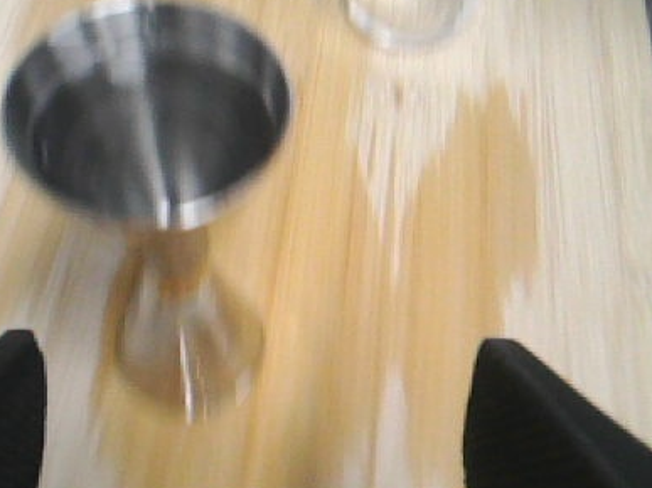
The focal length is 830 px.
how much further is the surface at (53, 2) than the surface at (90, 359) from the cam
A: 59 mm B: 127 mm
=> A
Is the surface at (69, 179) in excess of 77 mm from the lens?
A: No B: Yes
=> B
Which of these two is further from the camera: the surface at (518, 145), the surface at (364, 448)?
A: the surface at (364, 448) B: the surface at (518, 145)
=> B
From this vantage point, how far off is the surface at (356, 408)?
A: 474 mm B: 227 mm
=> B
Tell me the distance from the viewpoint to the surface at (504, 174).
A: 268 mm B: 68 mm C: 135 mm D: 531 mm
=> A
